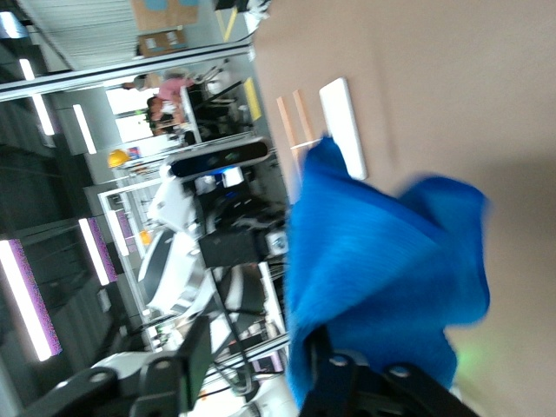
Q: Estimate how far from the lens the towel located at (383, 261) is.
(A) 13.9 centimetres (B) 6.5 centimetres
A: A
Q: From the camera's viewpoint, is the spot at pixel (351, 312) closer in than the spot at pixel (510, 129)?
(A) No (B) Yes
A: B
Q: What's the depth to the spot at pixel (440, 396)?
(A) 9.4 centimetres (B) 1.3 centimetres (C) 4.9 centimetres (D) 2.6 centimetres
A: A
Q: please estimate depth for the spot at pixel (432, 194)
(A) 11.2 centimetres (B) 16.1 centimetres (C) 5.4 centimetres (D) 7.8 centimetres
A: B
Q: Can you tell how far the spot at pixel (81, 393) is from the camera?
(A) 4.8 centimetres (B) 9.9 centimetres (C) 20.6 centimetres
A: B
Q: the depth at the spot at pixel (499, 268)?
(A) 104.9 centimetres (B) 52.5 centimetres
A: B
